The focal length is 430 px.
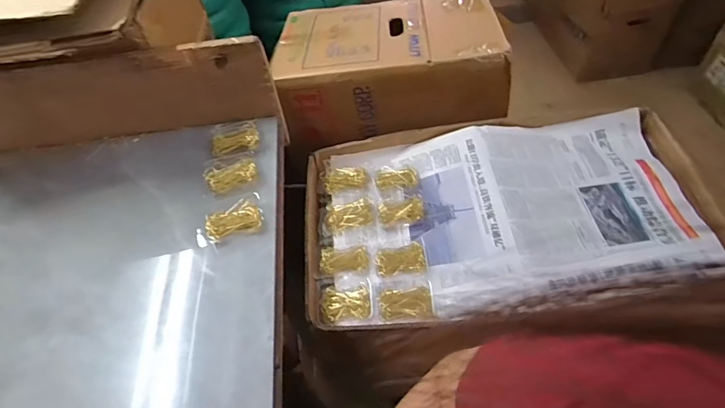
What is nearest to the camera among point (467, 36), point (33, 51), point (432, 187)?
point (33, 51)

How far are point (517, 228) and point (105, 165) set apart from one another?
657 millimetres

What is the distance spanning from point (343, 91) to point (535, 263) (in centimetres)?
48.9

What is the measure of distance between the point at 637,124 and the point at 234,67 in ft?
2.253

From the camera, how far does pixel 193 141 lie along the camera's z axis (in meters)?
0.707

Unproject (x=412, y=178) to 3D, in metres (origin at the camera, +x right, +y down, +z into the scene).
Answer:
(0.086, -0.045, 0.735)

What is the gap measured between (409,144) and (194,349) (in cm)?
49.5

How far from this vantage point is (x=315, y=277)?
645 mm

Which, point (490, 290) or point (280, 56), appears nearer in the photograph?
point (490, 290)

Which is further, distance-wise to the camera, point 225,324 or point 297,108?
point 297,108

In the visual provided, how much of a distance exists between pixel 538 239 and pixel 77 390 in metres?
0.621

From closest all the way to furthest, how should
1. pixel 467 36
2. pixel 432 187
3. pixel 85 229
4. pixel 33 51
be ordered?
pixel 33 51
pixel 85 229
pixel 432 187
pixel 467 36

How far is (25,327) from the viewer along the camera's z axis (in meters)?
0.524

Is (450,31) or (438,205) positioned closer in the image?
(438,205)

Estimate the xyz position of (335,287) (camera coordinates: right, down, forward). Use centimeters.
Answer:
(-4.0, 12.5, 63.4)

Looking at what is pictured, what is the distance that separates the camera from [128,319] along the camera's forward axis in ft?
1.720

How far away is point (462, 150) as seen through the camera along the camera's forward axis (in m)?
0.741

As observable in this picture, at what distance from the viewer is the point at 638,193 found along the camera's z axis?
68.0 cm

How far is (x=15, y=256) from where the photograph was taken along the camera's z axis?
1.931 feet

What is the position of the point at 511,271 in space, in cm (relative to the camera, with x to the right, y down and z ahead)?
(21.2, 9.6, 60.6)

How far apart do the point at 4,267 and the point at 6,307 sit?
0.067 m

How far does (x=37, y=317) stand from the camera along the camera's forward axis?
1.744 ft

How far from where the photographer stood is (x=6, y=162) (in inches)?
28.40
